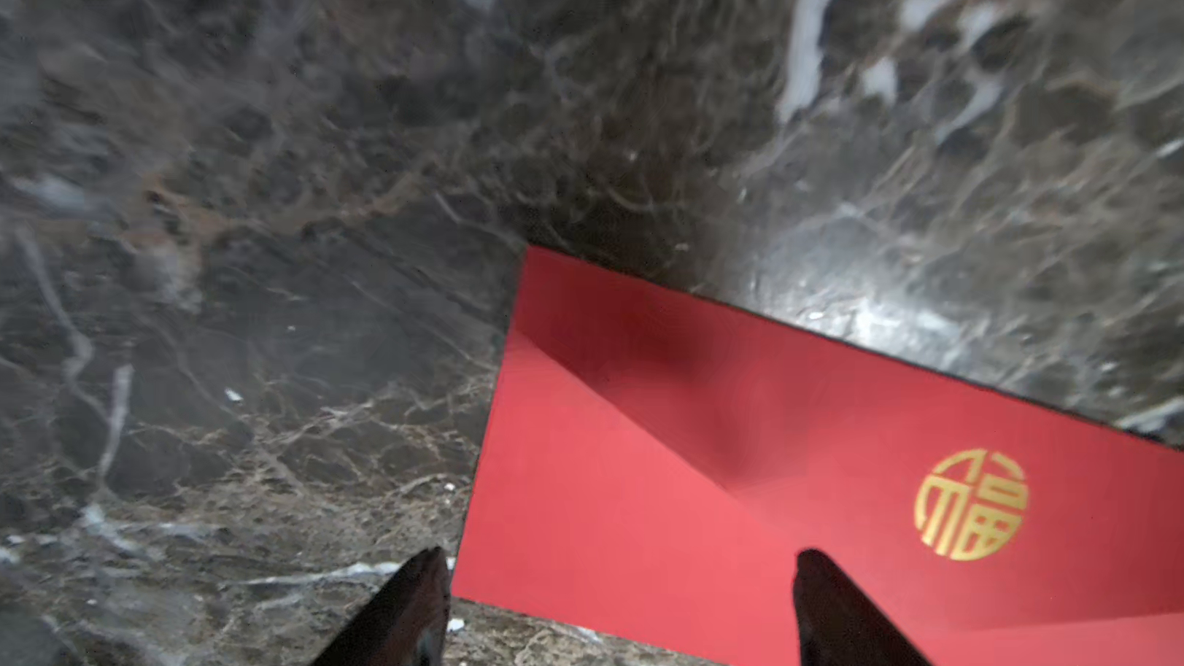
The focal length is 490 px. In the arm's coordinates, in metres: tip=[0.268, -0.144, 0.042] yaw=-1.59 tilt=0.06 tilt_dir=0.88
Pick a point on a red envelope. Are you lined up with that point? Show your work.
Red envelope: pixel (1080, 564)
Spot straight below the gripper: (613, 468)
Offset right in the picture ≈ 0.114 m
Offset up in the picture ≈ -0.020 m
Picture right, in the arm's axes = (cos(yaw), sin(yaw)) = (cos(-1.59), sin(-1.59)) = (-0.019, -1.000)
Picture up, in the arm's axes = (-sin(yaw), cos(yaw)) = (1.000, -0.019)
Move = offset right × picture right + offset up × picture up = 0.114 × (-0.019, -1.000) + (-0.020) × (1.000, -0.019) = (-0.022, -0.114) m
New position = tip + move = (0.268, -0.144) + (-0.022, -0.114) = (0.246, -0.258) m
Distance to move = √((-0.022)² + (-0.114)²) = 0.116 m
Lined up (within 0.02 m)? 0.116 ≥ 0.02, so no
